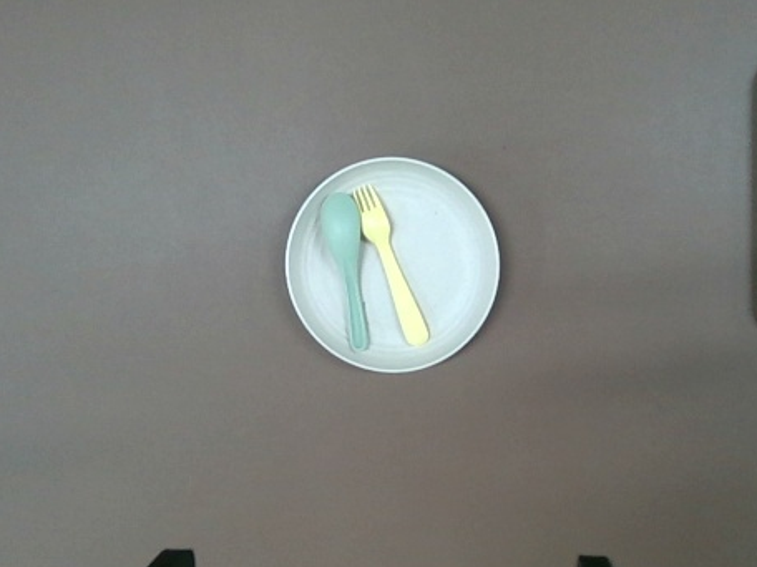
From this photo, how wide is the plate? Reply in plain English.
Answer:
Measured across, the plate comes to 0.204 meters.
